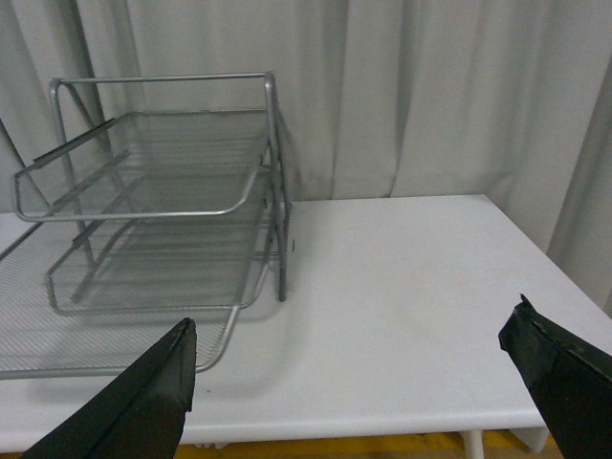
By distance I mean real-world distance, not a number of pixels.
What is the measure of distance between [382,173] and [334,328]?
0.37 m

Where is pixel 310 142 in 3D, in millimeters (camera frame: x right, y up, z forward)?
(7, 166, 685)

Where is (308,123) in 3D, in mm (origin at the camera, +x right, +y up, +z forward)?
(3, 193, 665)

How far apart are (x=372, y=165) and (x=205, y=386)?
490 millimetres

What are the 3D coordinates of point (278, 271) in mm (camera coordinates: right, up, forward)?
(-41, -55, 565)

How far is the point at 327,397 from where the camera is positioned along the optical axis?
0.38m

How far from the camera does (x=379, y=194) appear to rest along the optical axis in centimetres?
75.5

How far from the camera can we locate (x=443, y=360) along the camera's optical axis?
417 millimetres

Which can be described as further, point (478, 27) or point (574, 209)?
point (574, 209)

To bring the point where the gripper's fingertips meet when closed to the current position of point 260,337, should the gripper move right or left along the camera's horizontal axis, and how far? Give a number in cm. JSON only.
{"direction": "left", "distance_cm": 6.3}

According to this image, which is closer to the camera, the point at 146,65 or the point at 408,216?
the point at 146,65

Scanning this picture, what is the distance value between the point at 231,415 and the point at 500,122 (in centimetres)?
63.8

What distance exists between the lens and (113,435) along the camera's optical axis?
0.06 metres

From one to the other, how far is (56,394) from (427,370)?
0.39 m

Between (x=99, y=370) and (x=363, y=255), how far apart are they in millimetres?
396

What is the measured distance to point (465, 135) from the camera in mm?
688

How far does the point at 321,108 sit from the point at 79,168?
39.7cm

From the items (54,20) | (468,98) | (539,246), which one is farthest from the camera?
(539,246)

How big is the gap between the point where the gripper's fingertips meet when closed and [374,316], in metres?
0.40

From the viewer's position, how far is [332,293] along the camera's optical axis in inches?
20.53

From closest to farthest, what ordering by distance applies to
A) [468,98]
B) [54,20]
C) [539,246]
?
[54,20], [468,98], [539,246]

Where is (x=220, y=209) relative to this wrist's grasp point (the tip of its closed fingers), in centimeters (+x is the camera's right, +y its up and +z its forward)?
(-9.3, 4.6, 27.5)

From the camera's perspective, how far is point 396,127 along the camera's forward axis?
2.224 ft

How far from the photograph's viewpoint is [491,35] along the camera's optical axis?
59.3 cm

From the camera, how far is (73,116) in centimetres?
62.6

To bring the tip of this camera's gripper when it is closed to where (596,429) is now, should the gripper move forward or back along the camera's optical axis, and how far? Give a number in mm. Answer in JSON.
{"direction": "back", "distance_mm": 27}
